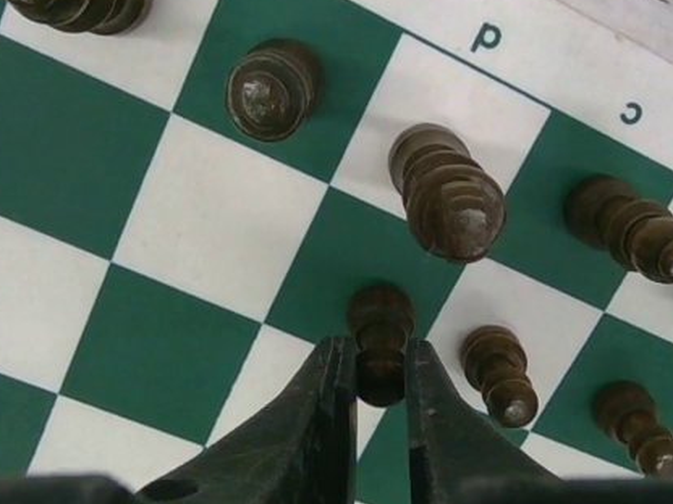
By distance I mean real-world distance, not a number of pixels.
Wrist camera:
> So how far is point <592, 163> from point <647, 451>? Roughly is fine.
67 mm
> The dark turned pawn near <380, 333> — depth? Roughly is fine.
155 mm
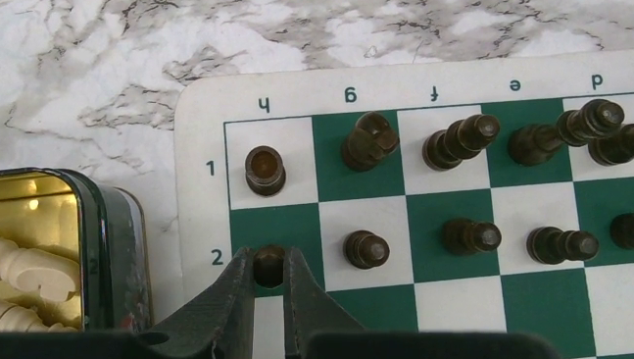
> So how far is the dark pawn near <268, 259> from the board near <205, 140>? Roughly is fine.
61 mm
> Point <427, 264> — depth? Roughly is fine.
179 mm
